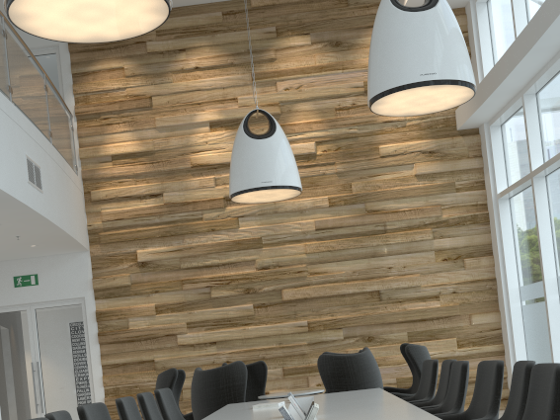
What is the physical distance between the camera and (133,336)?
13387 millimetres

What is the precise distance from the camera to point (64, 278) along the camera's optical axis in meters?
13.7

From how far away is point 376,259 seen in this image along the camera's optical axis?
1333 cm

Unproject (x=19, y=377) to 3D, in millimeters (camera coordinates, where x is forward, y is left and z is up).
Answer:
(13580, 4073, -2597)

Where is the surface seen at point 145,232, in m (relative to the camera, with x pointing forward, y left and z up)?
(13.62, 2.06, -0.36)

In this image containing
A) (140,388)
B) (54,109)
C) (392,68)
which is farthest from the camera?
(140,388)

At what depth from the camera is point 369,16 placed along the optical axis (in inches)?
547

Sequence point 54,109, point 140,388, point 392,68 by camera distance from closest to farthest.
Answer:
1. point 392,68
2. point 54,109
3. point 140,388

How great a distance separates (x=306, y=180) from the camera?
536 inches

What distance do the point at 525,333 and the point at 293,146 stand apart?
4.48 m

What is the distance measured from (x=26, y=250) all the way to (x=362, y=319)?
508cm

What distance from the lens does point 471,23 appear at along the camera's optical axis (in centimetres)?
1357

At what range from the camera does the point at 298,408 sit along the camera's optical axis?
24.3 feet

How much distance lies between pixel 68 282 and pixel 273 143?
4.89m

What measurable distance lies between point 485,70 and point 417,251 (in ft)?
9.33

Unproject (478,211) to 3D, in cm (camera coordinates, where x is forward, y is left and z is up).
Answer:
(1333, -301, -3)

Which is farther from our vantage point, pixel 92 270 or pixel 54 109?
pixel 92 270

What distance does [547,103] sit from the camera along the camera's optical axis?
37.0 ft

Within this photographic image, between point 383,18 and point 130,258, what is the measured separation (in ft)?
24.6

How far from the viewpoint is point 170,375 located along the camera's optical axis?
10.1 m

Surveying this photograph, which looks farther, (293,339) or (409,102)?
(293,339)

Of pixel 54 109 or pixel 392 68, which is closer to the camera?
pixel 392 68

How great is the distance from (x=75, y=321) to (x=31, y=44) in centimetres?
436
